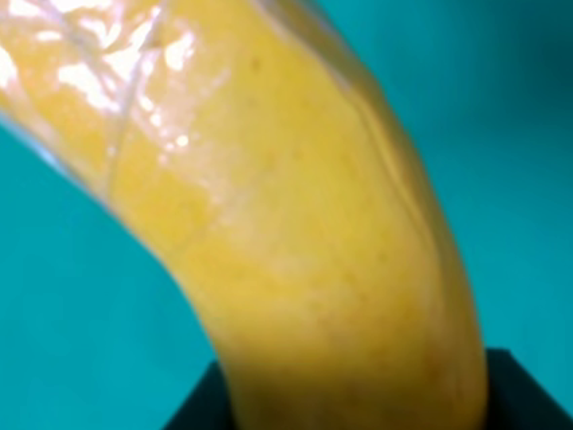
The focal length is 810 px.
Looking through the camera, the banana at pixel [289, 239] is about 0.082m away.
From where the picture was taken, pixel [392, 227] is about 0.084m away.
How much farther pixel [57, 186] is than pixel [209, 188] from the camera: 0.242m.
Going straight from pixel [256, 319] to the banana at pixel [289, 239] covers 0.010m.
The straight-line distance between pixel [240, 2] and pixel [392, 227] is 0.027m.
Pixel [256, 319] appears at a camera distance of 0.085m.
